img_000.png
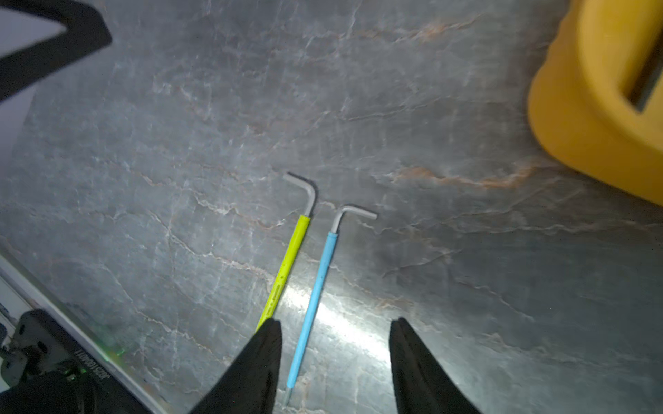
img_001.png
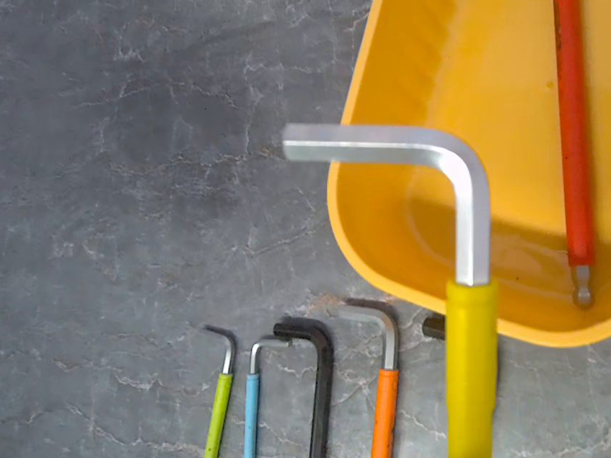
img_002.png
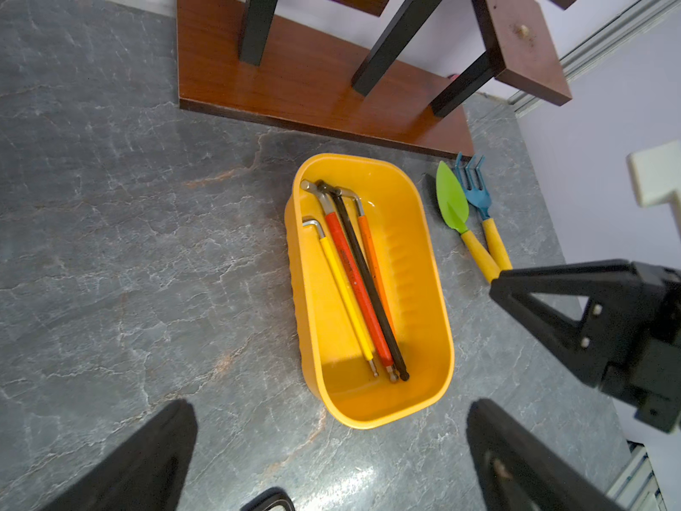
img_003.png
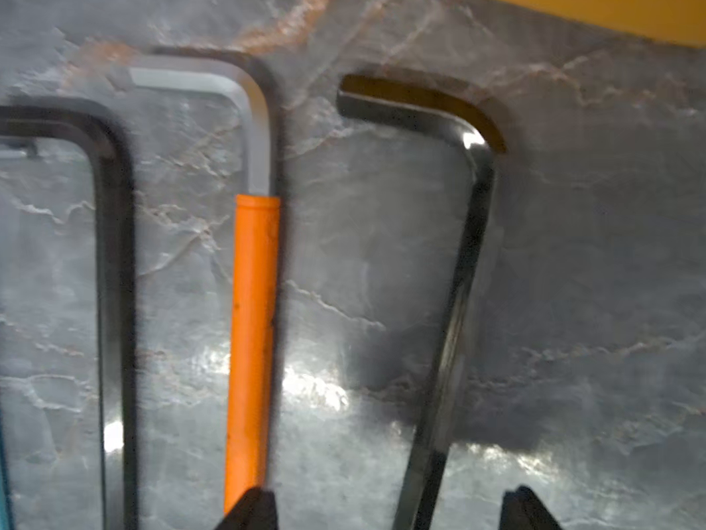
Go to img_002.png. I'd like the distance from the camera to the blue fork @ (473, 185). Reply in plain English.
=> From where the picture was taken, the blue fork @ (473, 185) is about 51.1cm away.
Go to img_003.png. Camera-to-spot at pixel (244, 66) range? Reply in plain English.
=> The distance from the camera to the spot at pixel (244, 66) is 12.3cm.
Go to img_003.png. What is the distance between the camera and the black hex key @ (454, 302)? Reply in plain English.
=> In camera coordinates, the black hex key @ (454, 302) has a depth of 11.7cm.
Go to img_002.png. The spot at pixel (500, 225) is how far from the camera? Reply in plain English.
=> The distance between the lens and the spot at pixel (500, 225) is 53.5cm.
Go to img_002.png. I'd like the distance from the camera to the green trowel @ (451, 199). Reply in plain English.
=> Looking through the camera, the green trowel @ (451, 199) is about 46.6cm away.
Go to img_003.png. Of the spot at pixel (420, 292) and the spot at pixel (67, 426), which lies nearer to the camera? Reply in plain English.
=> When the spot at pixel (420, 292) and the spot at pixel (67, 426) are compared by distance to the camera, the closer is the spot at pixel (420, 292).
